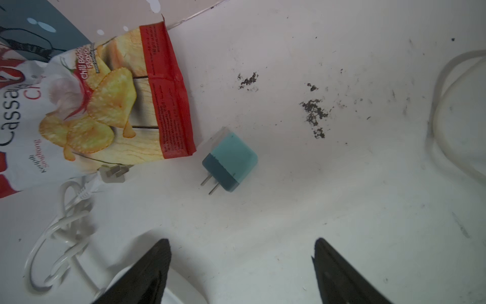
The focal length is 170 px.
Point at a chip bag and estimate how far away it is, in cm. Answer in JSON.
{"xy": [95, 108], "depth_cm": 20.3}
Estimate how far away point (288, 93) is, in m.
0.211
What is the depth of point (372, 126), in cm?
18.8
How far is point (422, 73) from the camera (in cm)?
19.6
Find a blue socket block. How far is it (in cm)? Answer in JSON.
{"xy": [230, 162], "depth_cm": 17.1}
